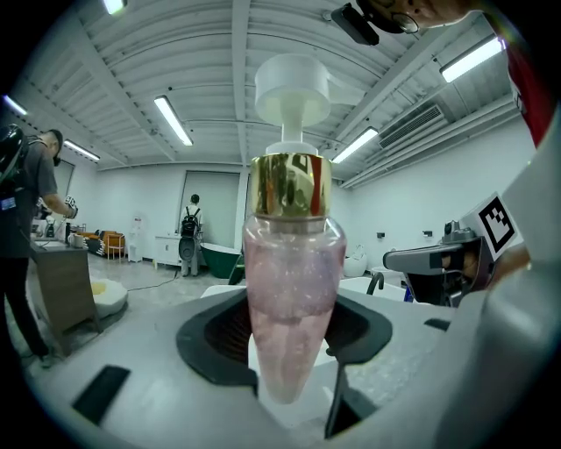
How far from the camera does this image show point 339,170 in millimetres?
3765

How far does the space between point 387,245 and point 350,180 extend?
2.090 metres

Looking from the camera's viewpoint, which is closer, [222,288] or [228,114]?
[222,288]

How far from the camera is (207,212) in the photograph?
3208mm

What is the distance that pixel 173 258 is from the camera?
239.0 centimetres

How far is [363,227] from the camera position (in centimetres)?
358.0

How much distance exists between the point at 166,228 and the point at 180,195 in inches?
36.05

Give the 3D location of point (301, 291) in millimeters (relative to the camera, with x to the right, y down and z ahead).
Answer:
(10, 34, 62)

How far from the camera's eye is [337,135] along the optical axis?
85.00 inches

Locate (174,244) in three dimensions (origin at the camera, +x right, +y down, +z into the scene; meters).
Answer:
(-2.351, 0.450, 2.418)

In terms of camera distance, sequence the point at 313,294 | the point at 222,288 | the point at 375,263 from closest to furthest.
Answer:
the point at 313,294 → the point at 222,288 → the point at 375,263

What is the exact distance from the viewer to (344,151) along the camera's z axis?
2394 millimetres

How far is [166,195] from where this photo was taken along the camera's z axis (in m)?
2.844

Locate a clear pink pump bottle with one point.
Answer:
(290, 288)

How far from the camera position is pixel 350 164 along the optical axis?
10.924 ft

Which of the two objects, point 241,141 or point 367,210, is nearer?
point 241,141

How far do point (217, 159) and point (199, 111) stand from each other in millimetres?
1471

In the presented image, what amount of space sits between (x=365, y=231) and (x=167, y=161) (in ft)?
19.242
